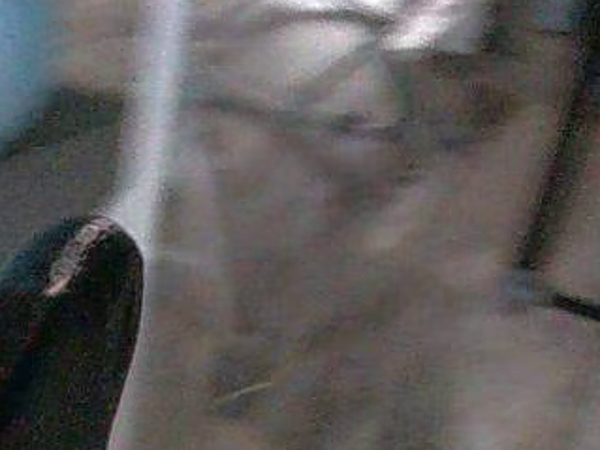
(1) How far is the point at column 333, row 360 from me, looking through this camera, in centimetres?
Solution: Maybe 97.0 centimetres.
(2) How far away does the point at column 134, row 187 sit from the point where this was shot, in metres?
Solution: That's 0.588 metres.
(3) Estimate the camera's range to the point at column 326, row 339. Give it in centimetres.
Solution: The camera is 99.2 centimetres from the point at column 326, row 339.
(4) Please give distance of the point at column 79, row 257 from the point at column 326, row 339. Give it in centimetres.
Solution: I'd say 92.2 centimetres.
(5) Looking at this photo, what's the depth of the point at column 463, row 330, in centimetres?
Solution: It's about 102.0 centimetres away.
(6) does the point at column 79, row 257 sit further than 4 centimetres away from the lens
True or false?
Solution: True.
